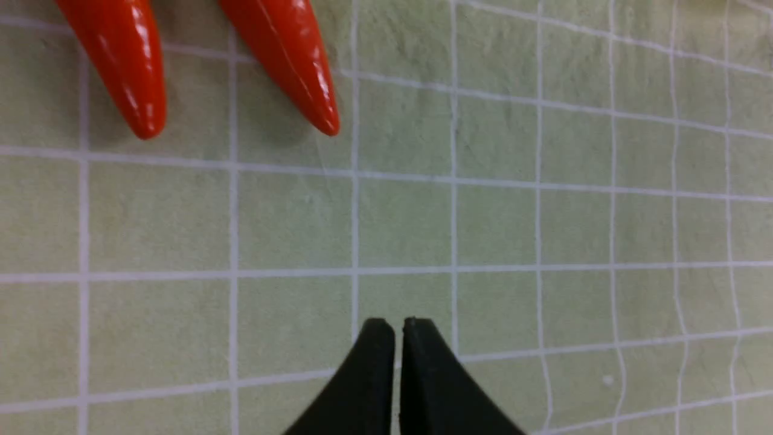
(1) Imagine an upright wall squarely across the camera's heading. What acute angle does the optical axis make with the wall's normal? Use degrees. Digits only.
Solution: 65
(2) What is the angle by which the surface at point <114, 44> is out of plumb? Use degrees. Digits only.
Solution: 74
